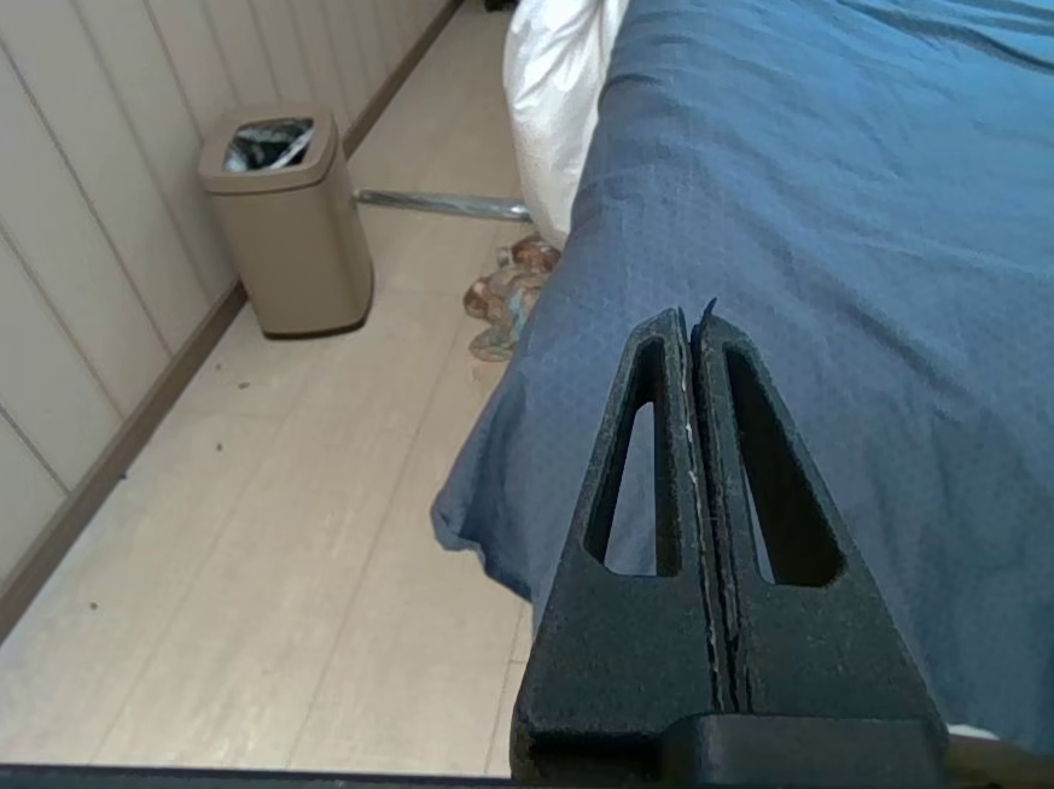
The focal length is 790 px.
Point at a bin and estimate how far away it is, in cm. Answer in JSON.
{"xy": [281, 202], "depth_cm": 114.4}
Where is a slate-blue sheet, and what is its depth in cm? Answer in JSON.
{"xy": [995, 145], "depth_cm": 53.5}
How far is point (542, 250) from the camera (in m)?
1.415
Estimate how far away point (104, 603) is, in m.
1.058
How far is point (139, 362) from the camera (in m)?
1.183
